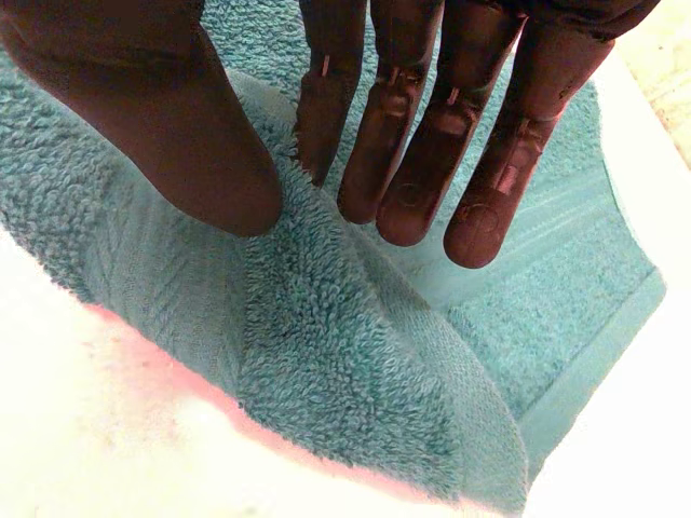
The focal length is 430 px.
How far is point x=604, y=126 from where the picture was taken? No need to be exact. 39 cm
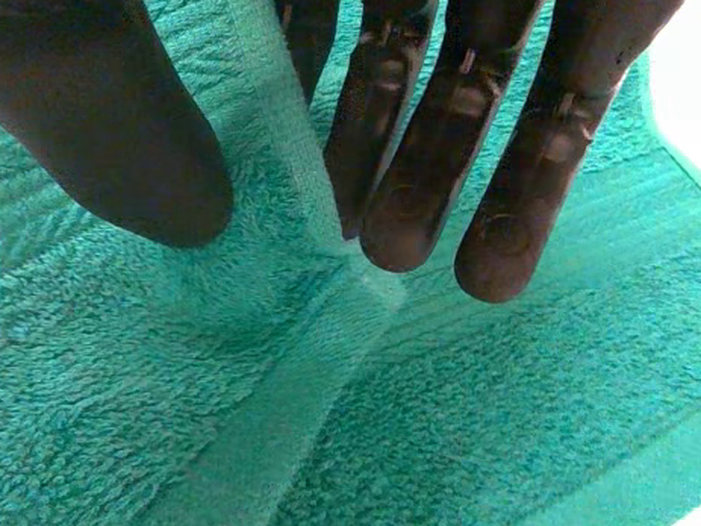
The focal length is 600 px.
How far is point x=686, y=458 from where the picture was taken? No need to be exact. 18 cm
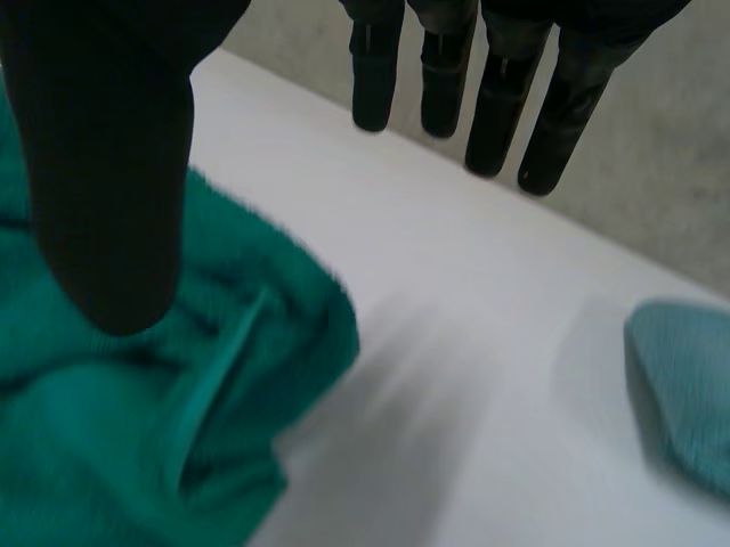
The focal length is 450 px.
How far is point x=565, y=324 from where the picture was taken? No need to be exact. 40 cm
